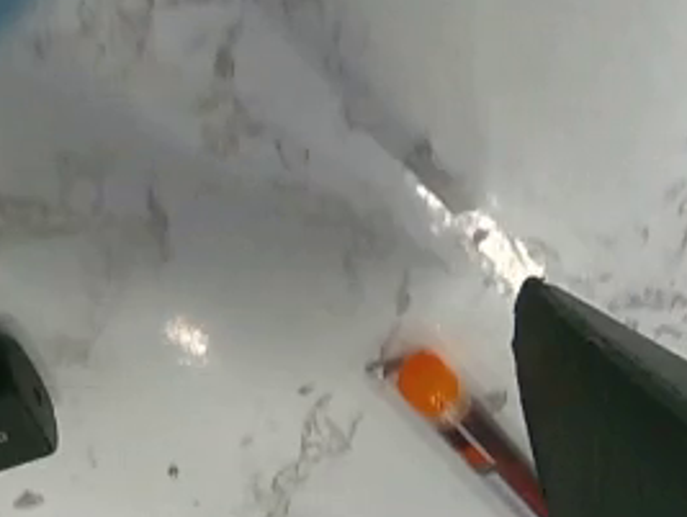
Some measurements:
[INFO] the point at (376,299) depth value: 17 cm
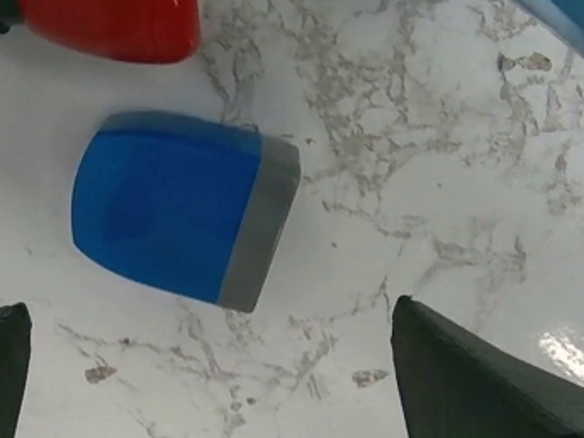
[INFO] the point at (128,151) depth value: 15 cm
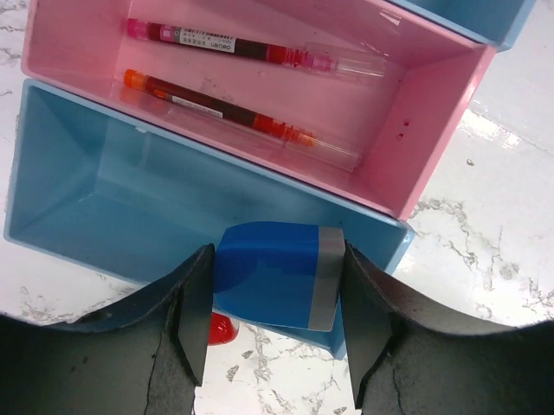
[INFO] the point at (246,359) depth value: 25 cm
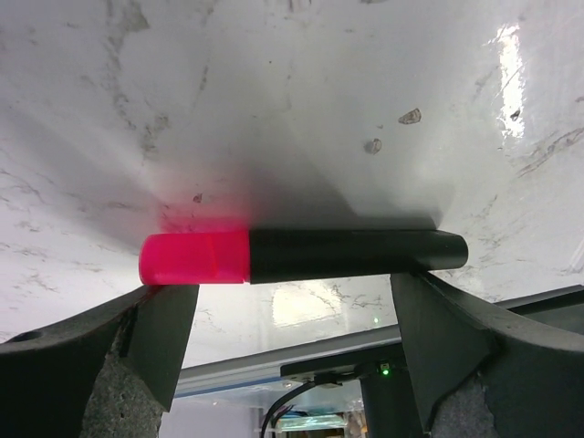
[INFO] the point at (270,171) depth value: 10 cm
